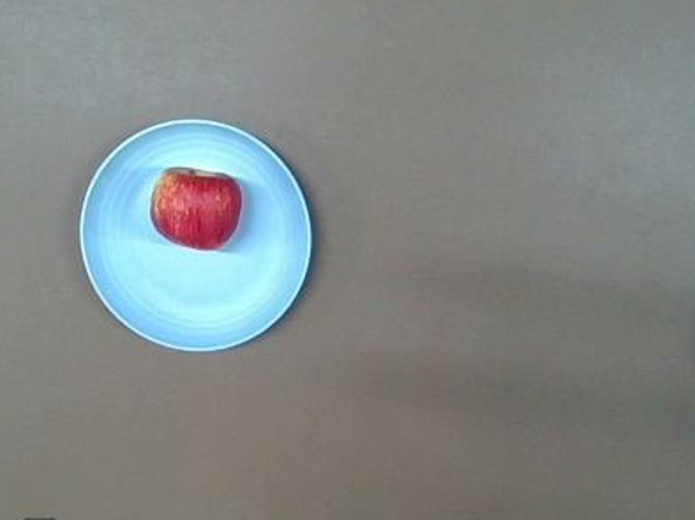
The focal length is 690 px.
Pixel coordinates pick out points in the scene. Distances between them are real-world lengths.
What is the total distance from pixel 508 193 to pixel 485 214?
0.027 m

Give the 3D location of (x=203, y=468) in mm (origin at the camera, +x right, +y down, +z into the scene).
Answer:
(-139, 201, 640)

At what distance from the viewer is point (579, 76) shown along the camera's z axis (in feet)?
1.974

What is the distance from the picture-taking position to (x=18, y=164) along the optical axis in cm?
59.0

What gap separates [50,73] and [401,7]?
303 millimetres

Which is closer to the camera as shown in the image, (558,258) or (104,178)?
(104,178)

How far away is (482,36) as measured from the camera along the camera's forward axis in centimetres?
59.3

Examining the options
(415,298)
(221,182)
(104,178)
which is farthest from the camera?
(415,298)

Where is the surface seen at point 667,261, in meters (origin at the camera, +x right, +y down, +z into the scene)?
(0.285, 0.003, 0.629)

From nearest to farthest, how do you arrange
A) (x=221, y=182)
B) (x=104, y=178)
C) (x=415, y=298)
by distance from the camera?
(x=221, y=182)
(x=104, y=178)
(x=415, y=298)

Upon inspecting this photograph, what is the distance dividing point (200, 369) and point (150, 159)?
19.5 cm

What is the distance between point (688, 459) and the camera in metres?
0.659

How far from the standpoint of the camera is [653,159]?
0.615 metres

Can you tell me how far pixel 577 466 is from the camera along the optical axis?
2.152ft

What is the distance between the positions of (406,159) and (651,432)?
34.8 cm

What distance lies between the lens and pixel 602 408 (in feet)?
2.125

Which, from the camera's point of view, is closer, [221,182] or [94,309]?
[221,182]

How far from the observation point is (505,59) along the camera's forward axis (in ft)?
1.958

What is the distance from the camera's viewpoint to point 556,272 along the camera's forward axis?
2.055ft

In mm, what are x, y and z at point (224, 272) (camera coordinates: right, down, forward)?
(-109, 11, 603)

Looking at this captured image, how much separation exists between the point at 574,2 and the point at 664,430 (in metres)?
0.396

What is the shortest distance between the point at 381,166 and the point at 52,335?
0.339m

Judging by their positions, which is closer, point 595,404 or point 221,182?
point 221,182
